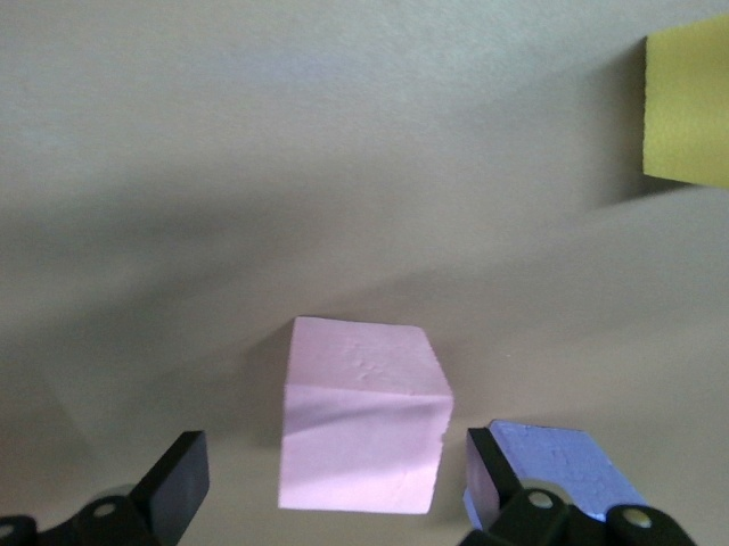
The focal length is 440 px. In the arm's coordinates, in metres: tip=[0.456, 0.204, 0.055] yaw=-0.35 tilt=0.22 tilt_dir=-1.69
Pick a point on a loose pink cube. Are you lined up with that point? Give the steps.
Loose pink cube: pixel (361, 432)
Going straight down, the gripper lands at: (338, 432)
Gap right in the picture ≈ 0.010 m
Gap up in the picture ≈ -0.001 m
Picture right, in the arm's axes = (cos(yaw), sin(yaw)) = (cos(-0.35), sin(-0.35)) = (0.939, -0.343)
Picture up, in the arm's axes = (-sin(yaw), cos(yaw)) = (0.343, 0.939)
Move = gap right * picture right + gap up * picture up = 0.010 * (0.939, -0.343) + (-0.001) * (0.343, 0.939) = (0.009, -0.004) m
Goal = tip + move = (0.456, 0.204) + (0.009, -0.004) = (0.465, 0.200) m
Length of the move = sqrt(0.009^2 + (-0.004)^2) = 0.010 m
Lined up (within 0.02 m)? 0.010 < 0.02, so yes
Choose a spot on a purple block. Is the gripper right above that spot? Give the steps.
Purple block: pixel (559, 454)
Going straight down, the gripper lands at: (338, 432)
Gap right in the picture ≈ 0.114 m
Gap up in the picture ≈ -0.053 m
Picture right, in the arm's axes = (cos(yaw), sin(yaw)) = (cos(-0.35), sin(-0.35)) = (0.939, -0.343)
Picture up, in the arm's axes = (-sin(yaw), cos(yaw)) = (0.343, 0.939)
Move = gap right * picture right + gap up * picture up = 0.114 * (0.939, -0.343) + (-0.053) * (0.343, 0.939) = (0.089, -0.089) m
Goal = tip + move = (0.456, 0.204) + (0.089, -0.089) = (0.545, 0.115) m
Length of the move = sqrt(0.089^2 + (-0.089)^2) = 0.126 m
Lined up (within 0.02 m)? 0.126 >= 0.02, so no
